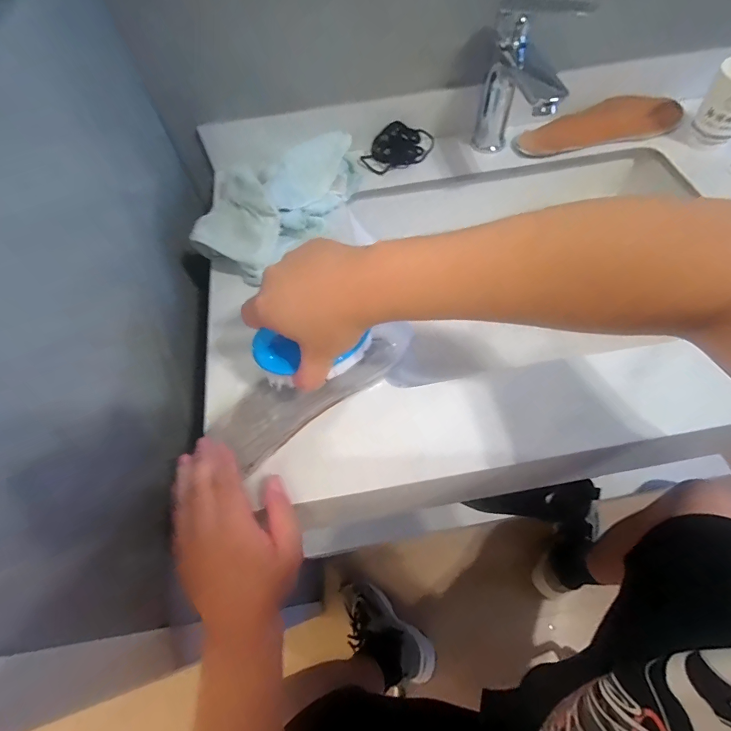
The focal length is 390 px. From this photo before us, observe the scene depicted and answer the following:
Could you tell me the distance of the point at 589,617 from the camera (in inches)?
36.69

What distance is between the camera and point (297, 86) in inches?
27.05

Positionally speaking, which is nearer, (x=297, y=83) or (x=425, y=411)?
(x=425, y=411)

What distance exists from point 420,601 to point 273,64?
1211 millimetres

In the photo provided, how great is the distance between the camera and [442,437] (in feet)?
1.183

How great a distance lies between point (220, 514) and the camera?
1.019ft

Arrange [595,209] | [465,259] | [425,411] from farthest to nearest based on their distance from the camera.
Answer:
[425,411]
[465,259]
[595,209]

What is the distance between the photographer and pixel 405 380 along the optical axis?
44.4cm

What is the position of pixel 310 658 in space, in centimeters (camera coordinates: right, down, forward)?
(-11.8, 63.0, 83.8)

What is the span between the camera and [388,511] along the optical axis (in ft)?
2.252

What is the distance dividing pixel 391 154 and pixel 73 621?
0.612 m

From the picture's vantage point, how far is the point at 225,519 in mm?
309

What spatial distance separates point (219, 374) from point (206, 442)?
7.7 centimetres

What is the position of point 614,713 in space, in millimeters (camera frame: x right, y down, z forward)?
(166, 232, 260)

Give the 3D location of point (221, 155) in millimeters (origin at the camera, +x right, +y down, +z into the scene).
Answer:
(-198, -290, 537)

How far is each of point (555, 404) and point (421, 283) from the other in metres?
0.190

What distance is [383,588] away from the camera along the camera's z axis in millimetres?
1029

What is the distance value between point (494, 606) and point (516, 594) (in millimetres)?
64

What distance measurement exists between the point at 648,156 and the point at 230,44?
0.672 meters

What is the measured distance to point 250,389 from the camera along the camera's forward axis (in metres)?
0.390

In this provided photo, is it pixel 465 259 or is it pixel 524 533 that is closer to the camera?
pixel 465 259

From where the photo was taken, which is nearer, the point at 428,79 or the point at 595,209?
the point at 595,209

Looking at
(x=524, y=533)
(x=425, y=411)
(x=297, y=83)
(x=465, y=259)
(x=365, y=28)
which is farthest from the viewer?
(x=524, y=533)
